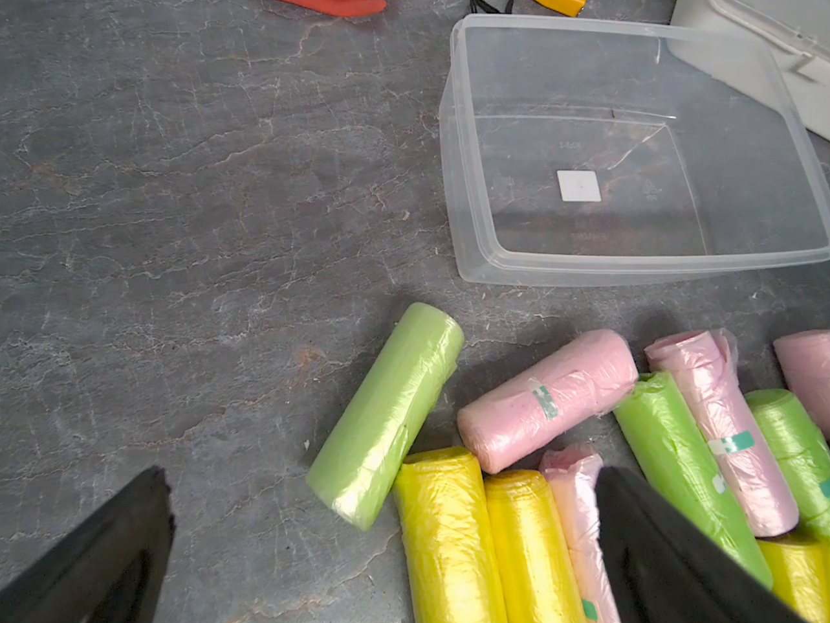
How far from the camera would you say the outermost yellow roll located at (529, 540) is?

Approximately 28.0 cm

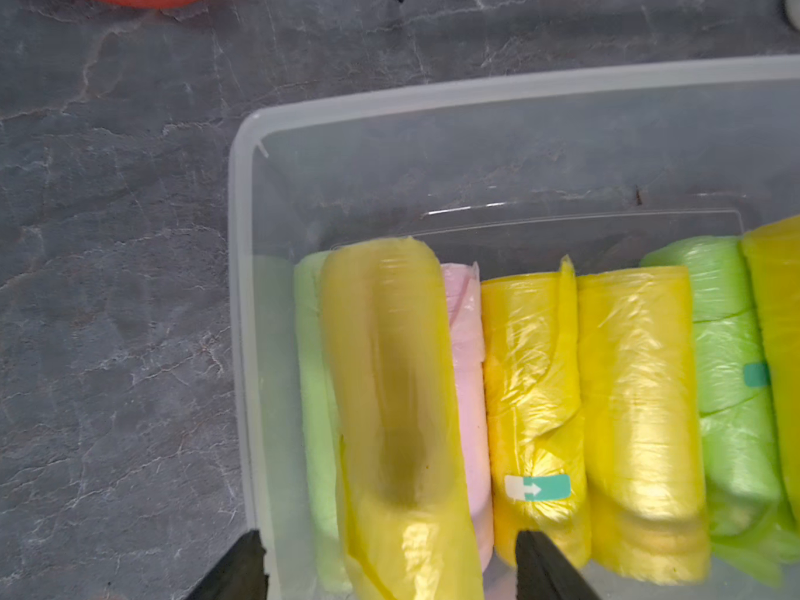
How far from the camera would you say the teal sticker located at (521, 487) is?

Approximately 17.7 cm

